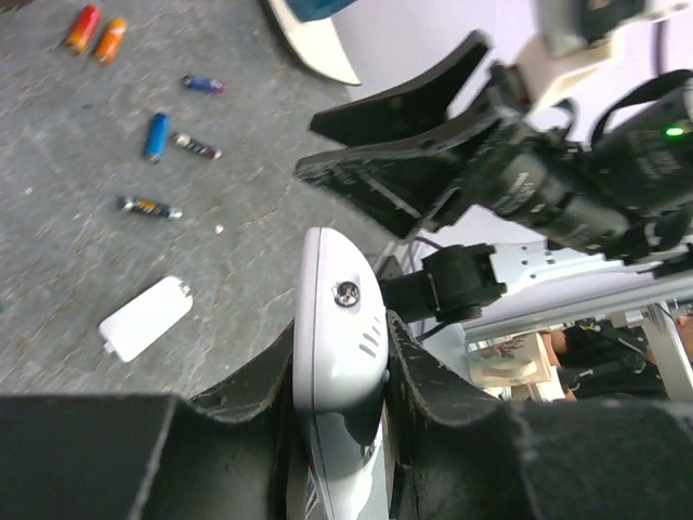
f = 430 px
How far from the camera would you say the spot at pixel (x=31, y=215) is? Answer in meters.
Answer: 0.221 m.
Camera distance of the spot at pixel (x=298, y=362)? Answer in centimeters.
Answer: 8.0 cm.
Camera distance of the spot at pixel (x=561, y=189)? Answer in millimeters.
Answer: 255 mm.
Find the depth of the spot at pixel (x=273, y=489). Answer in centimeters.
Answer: 6.9 cm.
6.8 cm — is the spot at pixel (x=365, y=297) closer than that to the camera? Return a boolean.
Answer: False
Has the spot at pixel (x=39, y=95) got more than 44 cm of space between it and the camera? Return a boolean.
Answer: False
